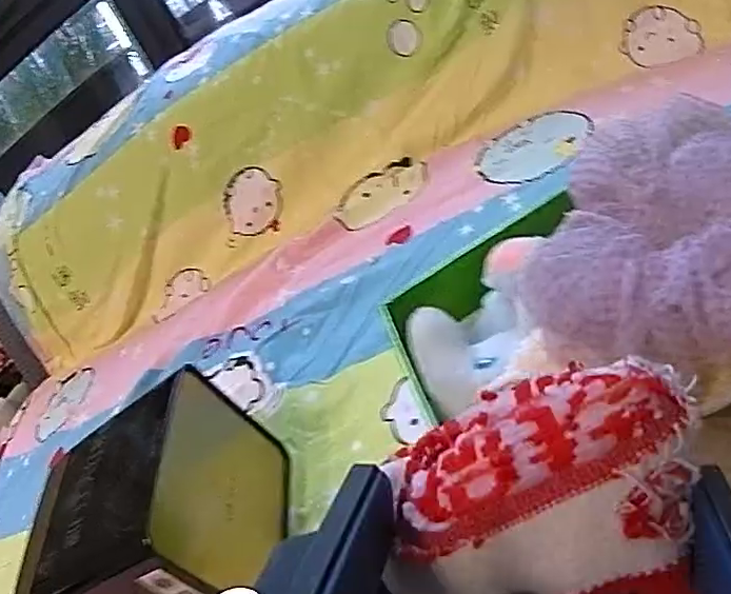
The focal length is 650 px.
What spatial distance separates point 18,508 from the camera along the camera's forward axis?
55.9cm

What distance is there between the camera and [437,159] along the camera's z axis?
1.857 feet

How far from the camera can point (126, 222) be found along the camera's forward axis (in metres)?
0.690

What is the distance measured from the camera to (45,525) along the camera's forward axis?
325 mm

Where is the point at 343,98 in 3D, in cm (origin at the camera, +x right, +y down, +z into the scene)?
(-2.7, -19.0, 60.9)

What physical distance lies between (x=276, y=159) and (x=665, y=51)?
0.384 metres

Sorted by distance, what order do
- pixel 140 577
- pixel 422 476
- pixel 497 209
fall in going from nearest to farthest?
pixel 422 476 → pixel 140 577 → pixel 497 209

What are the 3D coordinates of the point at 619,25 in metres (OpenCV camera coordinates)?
(0.218, -0.251, 0.520)

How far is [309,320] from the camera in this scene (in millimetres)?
483

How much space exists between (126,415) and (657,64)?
49.8 cm

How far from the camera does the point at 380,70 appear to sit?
0.596m

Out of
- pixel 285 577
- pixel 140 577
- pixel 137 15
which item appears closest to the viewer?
pixel 285 577

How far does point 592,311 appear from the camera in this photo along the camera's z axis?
0.195 metres

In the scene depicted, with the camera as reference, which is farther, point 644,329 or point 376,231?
point 376,231

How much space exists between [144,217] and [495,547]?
2.149 ft

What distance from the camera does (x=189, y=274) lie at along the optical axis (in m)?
0.698

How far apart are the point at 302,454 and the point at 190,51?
22.02 inches

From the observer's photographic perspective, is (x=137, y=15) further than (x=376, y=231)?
Yes

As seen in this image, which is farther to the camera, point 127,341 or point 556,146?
point 127,341

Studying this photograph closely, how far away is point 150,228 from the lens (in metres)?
0.686

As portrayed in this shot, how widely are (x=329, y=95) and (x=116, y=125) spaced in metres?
0.283

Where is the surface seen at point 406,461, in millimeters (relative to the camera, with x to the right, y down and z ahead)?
(7, 30, 118)

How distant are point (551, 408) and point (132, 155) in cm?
66.5
